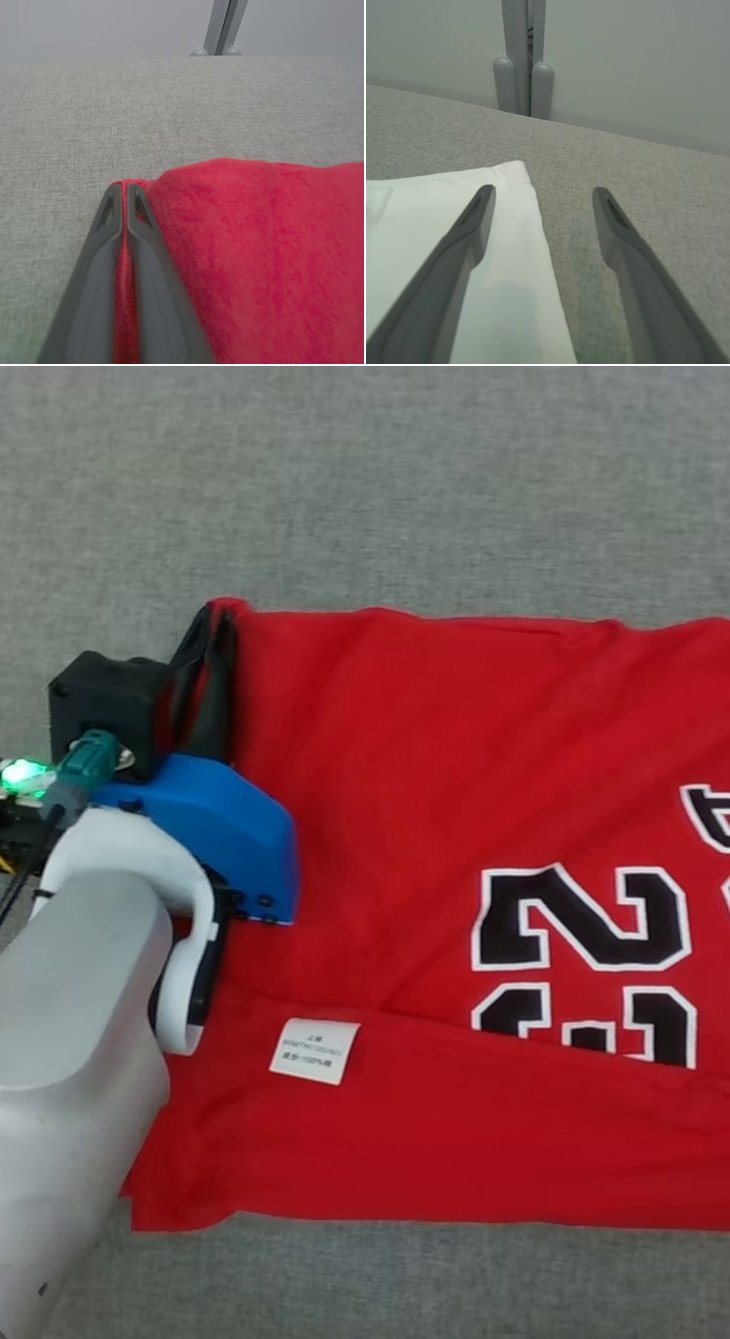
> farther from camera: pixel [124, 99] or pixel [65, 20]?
pixel [65, 20]
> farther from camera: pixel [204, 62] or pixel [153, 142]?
pixel [204, 62]
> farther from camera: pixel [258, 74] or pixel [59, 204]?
pixel [258, 74]
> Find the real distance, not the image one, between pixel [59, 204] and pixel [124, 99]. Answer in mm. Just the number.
87
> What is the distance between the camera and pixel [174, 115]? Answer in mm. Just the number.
151
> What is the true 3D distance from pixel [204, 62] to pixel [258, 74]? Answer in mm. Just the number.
42
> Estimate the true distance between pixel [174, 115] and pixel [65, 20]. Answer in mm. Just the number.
395
